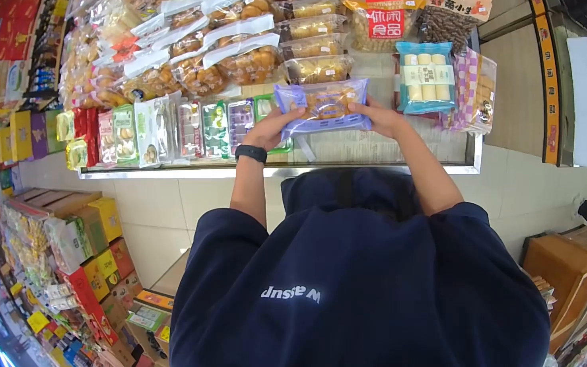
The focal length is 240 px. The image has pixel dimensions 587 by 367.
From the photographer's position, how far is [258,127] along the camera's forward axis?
0.485m

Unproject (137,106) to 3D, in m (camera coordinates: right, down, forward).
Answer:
(-0.463, -0.217, 0.582)

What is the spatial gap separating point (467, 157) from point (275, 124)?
583mm

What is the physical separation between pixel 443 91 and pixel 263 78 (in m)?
0.470

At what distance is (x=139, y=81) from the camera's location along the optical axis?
1.837 ft

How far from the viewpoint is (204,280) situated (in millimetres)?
280

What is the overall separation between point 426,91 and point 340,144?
0.280 metres

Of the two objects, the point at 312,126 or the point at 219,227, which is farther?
the point at 312,126

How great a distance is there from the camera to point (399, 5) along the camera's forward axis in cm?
39.2

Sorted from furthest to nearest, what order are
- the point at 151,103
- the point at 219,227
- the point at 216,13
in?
the point at 151,103 → the point at 216,13 → the point at 219,227

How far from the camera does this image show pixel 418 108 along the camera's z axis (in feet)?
1.695

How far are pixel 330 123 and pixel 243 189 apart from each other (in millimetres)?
217

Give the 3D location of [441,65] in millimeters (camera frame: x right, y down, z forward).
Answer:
(344, -282, 450)

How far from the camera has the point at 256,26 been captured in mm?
482

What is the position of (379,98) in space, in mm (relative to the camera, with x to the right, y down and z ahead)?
(234, -235, 617)

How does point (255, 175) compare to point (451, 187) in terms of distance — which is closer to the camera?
point (451, 187)

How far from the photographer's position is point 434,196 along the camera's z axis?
379mm

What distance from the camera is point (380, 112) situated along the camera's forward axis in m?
0.468

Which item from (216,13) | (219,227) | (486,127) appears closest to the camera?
(219,227)

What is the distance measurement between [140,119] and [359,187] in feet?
2.078

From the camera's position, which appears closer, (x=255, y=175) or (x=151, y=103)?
(x=255, y=175)

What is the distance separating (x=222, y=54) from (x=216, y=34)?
66 millimetres

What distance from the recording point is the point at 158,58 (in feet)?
1.711
